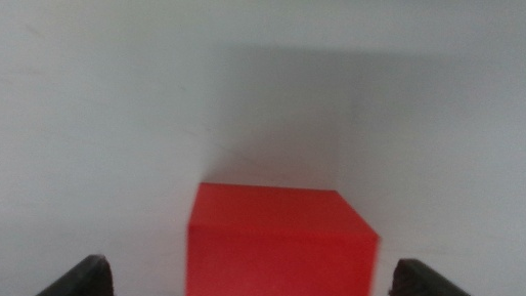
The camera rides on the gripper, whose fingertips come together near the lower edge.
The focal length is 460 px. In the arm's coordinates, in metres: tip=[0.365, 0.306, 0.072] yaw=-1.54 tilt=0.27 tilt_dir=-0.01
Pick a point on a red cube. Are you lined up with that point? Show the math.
Red cube: at (281, 265)
Where the gripper would land: (246, 295)
Gap right in the picture ≈ 0.008 m
Gap up in the picture ≈ 0.009 m
Picture right, in the arm's axes = (cos(yaw), sin(yaw)) = (cos(-1.54), sin(-1.54)) = (0.031, -1.000)
Picture up, in the arm's axes = (-sin(yaw), cos(yaw)) = (1.000, 0.031)
Move = gap right × picture right + gap up × picture up = 0.008 × (0.031, -1.000) + 0.009 × (1.000, 0.031) = (0.009, -0.008) m
New position = tip + move = (0.365, 0.306) + (0.009, -0.008) = (0.374, 0.298) m
Distance to move = √(0.009² + (-0.008)²) = 0.012 m
Lined up (within 0.02 m)? 0.012 < 0.02, so yes
